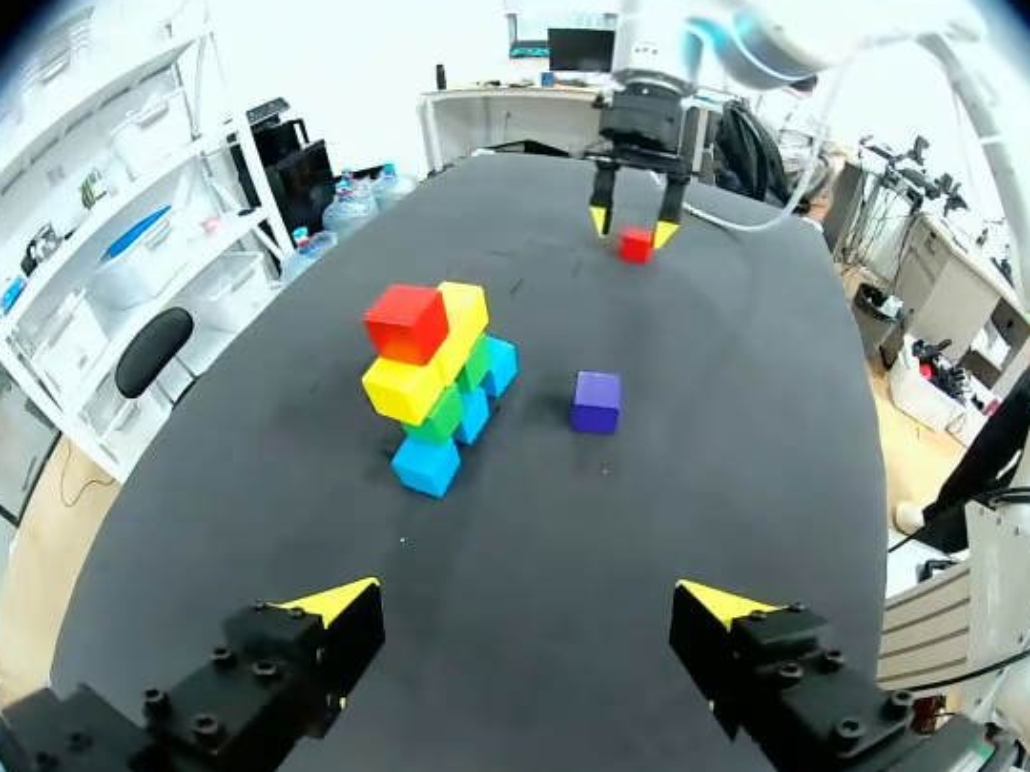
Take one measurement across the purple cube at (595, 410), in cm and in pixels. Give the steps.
Physical size ≈ 4.2 cm
Opposite edges: (593, 433), (600, 373)
Apparent size = √((600 − 593)² + (433 − 373)²) = 60 px
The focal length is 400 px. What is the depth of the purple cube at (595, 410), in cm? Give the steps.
Distance from the camera = focal length × physical size / apparent size = 400 × 4.2 / 60 = 28.0 cm
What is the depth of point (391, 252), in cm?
44.7
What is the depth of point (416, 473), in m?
0.241
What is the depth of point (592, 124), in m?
2.352
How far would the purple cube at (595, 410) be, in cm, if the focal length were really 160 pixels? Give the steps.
Distance from the camera = focal length × physical size / apparent size = 160 × 4.2 / 60 = 11.2 cm
